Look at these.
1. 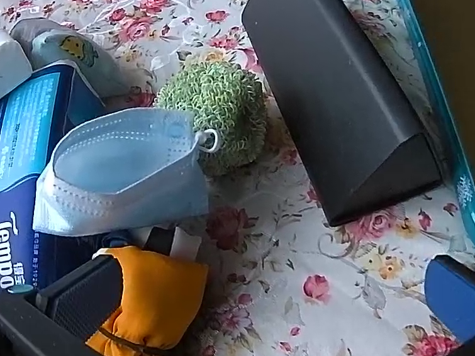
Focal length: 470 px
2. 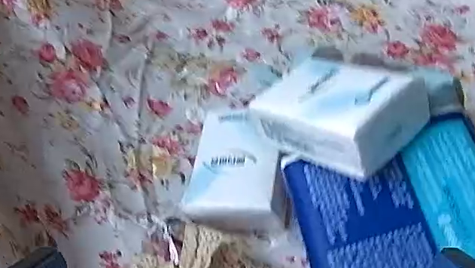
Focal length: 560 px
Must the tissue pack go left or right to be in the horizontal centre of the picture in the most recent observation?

left

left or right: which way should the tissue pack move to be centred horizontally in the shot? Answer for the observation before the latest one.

right

